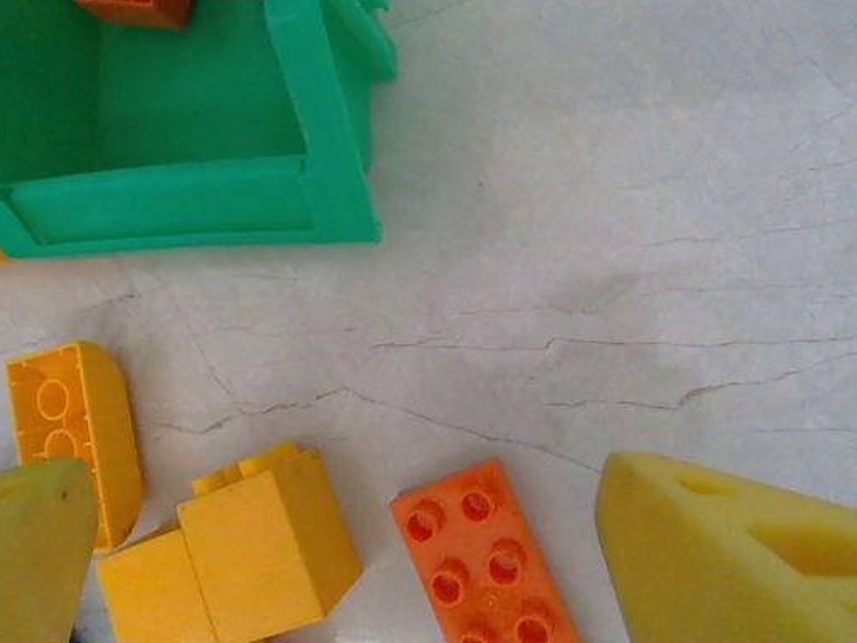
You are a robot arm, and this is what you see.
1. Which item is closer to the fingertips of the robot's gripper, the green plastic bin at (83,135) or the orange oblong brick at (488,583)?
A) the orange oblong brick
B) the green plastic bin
A) the orange oblong brick
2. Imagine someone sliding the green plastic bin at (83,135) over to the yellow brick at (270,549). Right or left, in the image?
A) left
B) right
B) right
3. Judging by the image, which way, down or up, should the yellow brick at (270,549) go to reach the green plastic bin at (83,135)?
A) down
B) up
B) up
